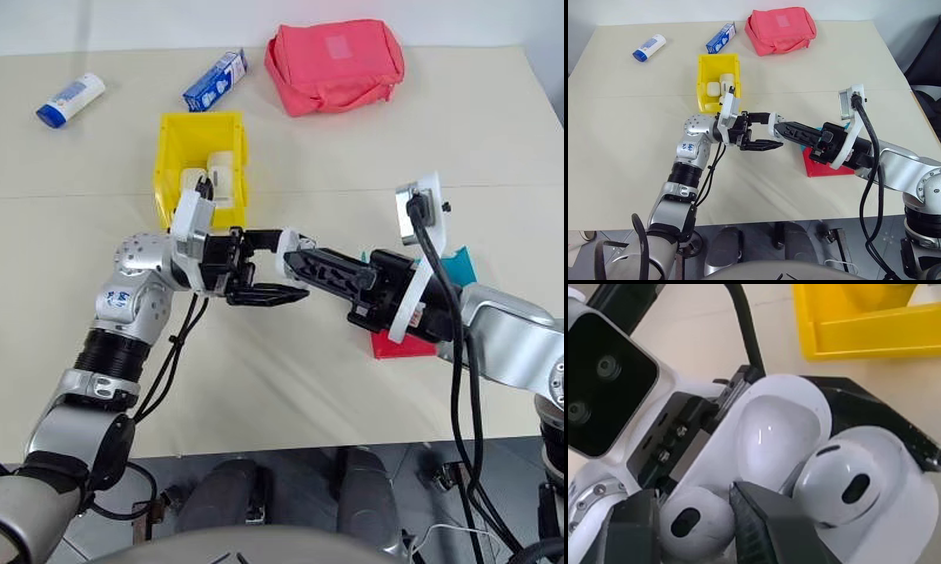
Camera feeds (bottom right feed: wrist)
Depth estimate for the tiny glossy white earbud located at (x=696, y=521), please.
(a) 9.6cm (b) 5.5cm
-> a
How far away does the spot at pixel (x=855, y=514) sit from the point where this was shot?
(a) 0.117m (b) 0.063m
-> a
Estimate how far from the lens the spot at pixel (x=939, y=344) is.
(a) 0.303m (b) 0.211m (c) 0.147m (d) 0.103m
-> a
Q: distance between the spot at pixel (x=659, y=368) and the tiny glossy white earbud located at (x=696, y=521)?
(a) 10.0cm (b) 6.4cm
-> a
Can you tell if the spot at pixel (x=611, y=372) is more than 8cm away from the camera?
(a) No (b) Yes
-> b
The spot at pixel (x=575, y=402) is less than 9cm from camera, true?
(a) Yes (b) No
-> b
